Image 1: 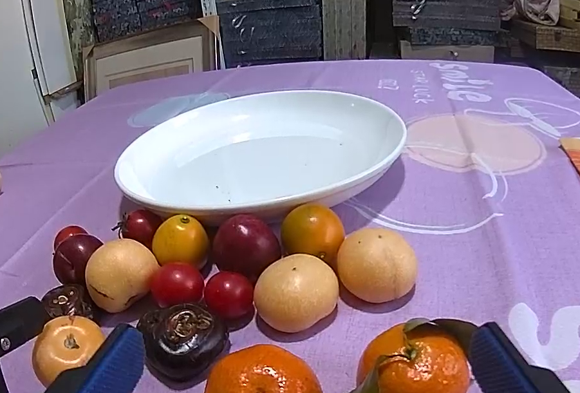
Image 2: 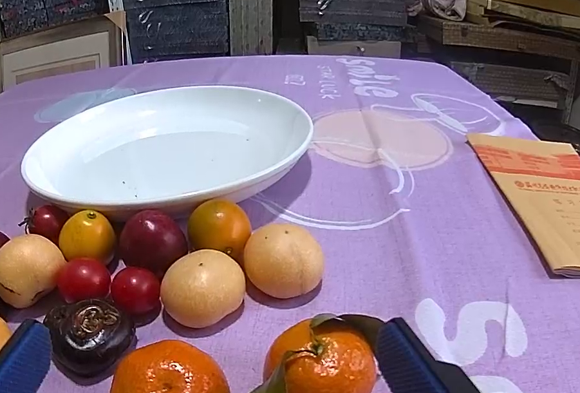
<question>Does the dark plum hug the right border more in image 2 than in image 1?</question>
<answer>no</answer>
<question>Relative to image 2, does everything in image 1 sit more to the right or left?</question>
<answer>right</answer>
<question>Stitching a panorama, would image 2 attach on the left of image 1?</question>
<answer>no</answer>
